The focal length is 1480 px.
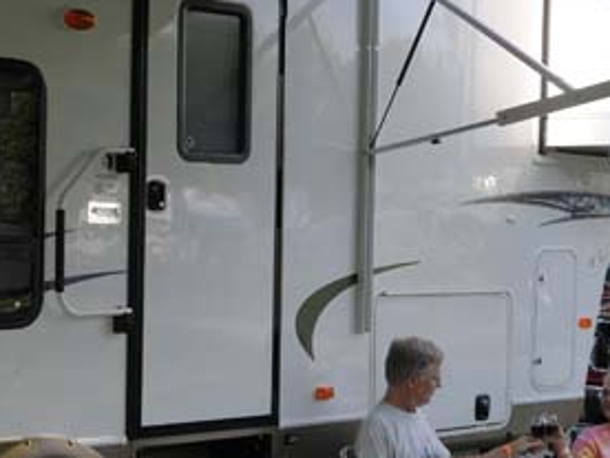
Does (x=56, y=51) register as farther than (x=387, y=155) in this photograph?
No

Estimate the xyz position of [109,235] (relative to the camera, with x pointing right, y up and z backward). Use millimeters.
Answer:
(-717, -25, -5496)

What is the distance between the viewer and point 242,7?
593 centimetres

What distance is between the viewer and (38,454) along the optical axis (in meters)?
5.24

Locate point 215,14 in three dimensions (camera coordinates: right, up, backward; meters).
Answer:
(-0.35, 0.84, -5.87)

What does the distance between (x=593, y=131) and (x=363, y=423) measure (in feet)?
7.26

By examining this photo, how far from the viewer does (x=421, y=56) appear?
6.65 meters

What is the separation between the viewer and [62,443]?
5.30 m

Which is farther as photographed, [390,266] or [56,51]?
[390,266]

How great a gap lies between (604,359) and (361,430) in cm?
497

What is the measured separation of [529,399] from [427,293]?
0.94 metres

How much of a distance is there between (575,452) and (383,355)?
3.05 ft

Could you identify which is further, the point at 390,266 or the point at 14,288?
the point at 390,266

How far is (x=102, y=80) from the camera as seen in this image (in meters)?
5.50

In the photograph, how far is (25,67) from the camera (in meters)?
5.33

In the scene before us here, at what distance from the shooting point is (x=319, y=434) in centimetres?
619

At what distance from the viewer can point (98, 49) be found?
18.0 ft

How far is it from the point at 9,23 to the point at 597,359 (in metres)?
6.18

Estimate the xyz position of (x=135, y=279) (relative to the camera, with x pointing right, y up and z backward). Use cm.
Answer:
(-63, -19, -555)

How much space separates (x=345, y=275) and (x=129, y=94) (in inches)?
51.7

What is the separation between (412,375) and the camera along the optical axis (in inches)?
225
